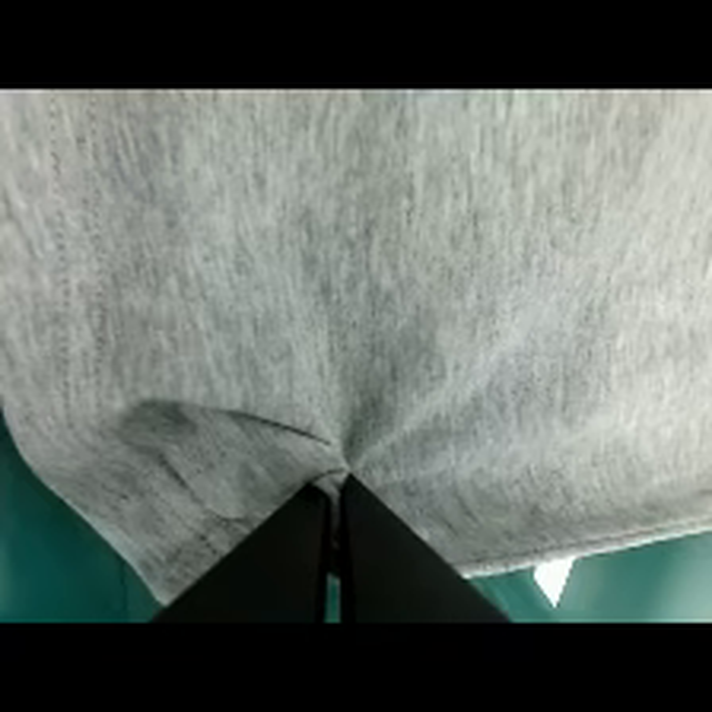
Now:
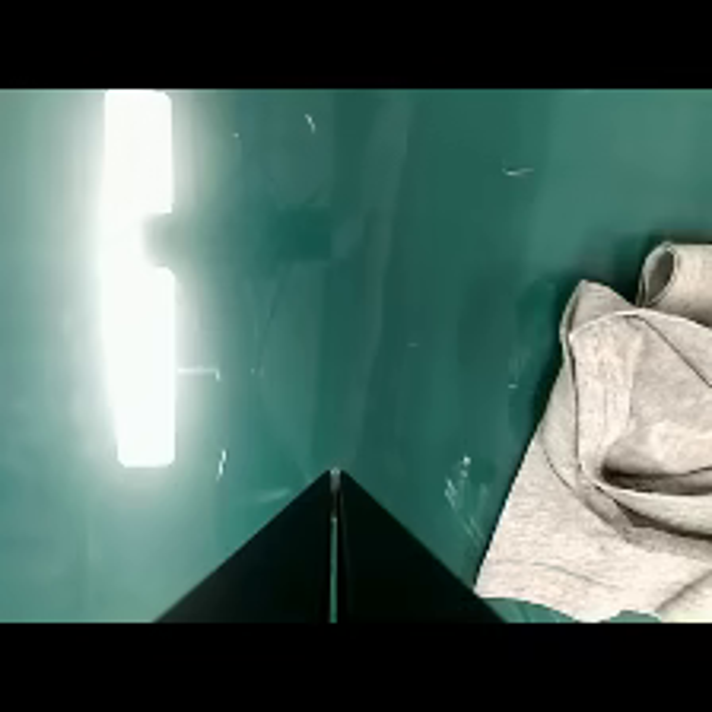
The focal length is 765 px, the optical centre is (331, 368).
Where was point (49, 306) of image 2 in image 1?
out of view
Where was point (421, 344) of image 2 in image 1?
out of view
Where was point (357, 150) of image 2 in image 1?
out of view
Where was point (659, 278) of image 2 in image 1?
out of view
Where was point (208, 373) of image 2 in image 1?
out of view
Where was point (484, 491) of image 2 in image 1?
out of view
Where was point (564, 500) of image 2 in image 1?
out of view
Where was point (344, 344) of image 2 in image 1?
out of view
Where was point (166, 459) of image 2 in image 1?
out of view
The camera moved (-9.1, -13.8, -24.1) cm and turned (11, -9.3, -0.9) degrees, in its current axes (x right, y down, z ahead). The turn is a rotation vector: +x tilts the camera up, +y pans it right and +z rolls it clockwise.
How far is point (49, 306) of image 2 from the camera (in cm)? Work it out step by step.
In image 1: out of view, so can't triangulate
Depth ≈ 32.2 cm
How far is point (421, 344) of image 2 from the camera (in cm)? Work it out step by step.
In image 1: out of view, so can't triangulate
Depth ≈ 34.3 cm
